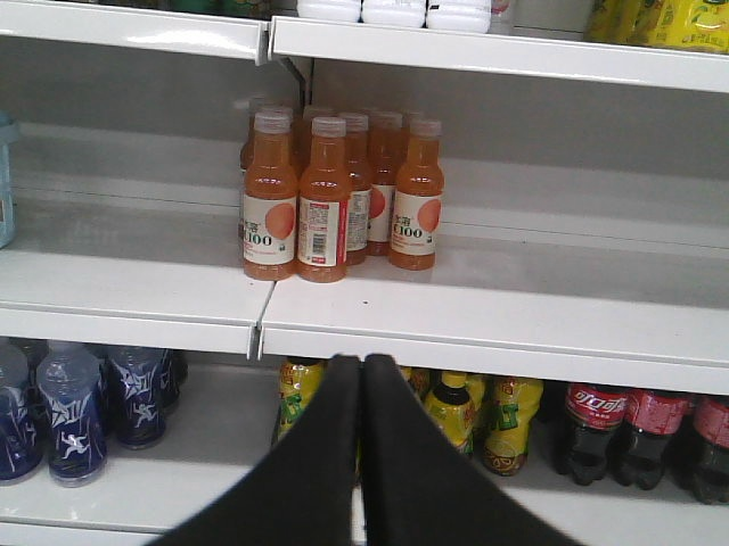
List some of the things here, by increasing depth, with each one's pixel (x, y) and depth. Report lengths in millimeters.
yellow package: [698, 25]; 554 mm
orange juice bottle: [270, 189]; 651 mm
orange juice bottle: [325, 187]; 659 mm
orange juice bottle: [295, 160]; 676 mm
orange juice bottle: [303, 133]; 677 mm
yellow bottle: [449, 404]; 706 mm
orange juice bottle: [360, 172]; 711 mm
orange juice bottle: [420, 180]; 724 mm
orange juice bottle: [385, 155]; 759 mm
dark cola bottle: [652, 418]; 780 mm
dark cola bottle: [592, 415]; 781 mm
yellow package: [514, 402]; 782 mm
dark cola bottle: [710, 458]; 791 mm

